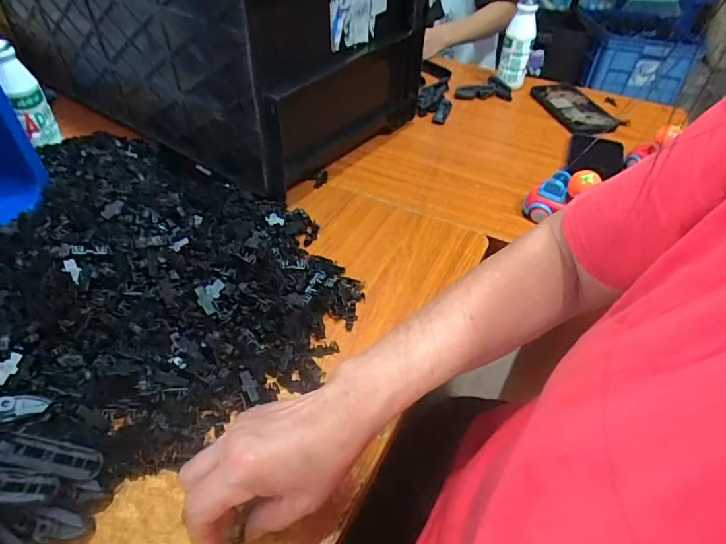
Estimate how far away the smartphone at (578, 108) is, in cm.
83.5
